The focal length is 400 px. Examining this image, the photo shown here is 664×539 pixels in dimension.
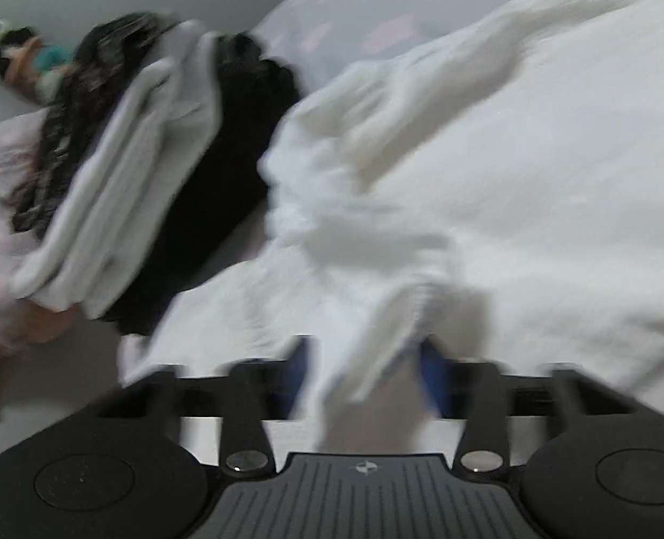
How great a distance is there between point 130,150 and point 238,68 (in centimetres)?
10.5

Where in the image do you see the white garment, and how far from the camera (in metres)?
(550,171), 0.167 metres

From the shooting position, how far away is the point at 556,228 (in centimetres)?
15.8

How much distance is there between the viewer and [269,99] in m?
0.311

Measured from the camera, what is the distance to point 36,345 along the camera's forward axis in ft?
2.845

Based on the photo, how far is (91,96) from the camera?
0.229 m

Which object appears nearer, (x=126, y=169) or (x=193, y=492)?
(x=193, y=492)

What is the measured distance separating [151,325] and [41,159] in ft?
0.743

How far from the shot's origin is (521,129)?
0.188m

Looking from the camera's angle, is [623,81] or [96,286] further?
[96,286]

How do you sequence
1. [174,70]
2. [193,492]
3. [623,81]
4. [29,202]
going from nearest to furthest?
[193,492], [623,81], [174,70], [29,202]

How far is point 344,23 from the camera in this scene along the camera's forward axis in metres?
0.437

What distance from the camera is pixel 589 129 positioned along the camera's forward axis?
0.531 feet

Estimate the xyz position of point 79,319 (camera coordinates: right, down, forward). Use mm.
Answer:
(-851, 175, 1143)

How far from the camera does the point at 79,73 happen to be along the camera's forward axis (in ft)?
0.698

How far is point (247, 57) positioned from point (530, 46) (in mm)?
231

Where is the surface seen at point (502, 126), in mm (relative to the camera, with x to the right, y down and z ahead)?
(93, -79, 196)

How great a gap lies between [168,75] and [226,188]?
12.4 centimetres
